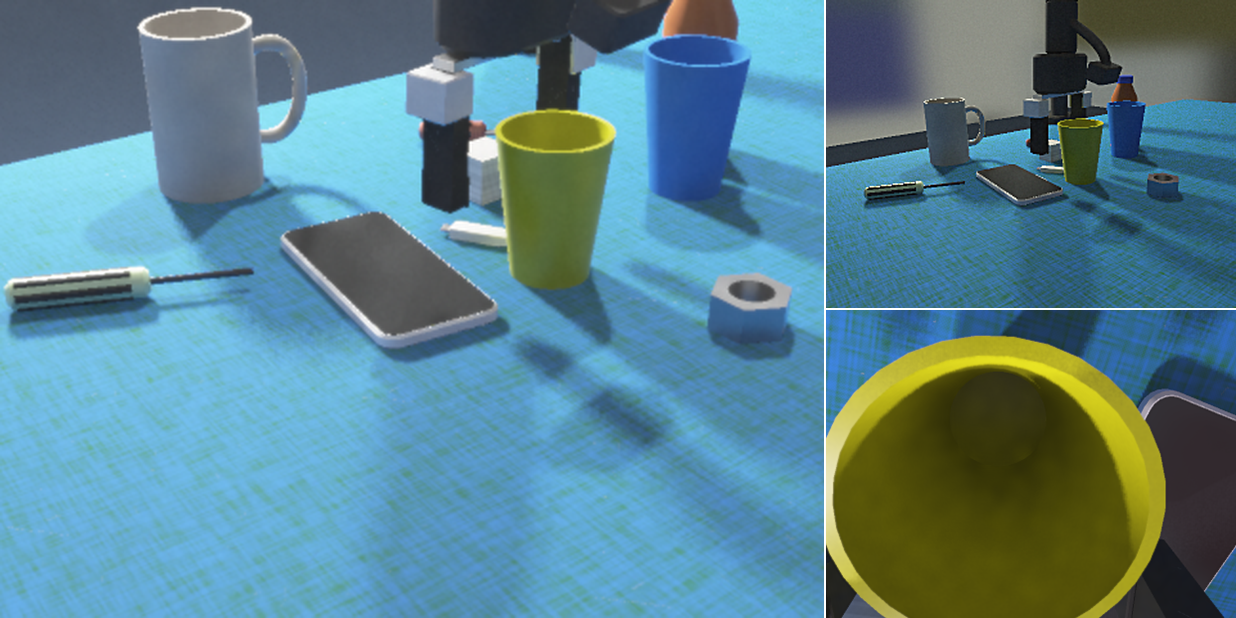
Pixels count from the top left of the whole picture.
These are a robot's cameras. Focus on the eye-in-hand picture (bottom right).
> How far is the phone from where the fingertips are?
A: 99mm B: 316mm C: 55mm D: 177mm
A
> How much should the hand move in the plane perpendicular to the gripper's axis to point right at the cup? No need to be exact.
Right: 2mm, up: 18mm.
> How far ahead of the fingertips, along the gripper's axis, is the cup? No need to be exact.
18mm.
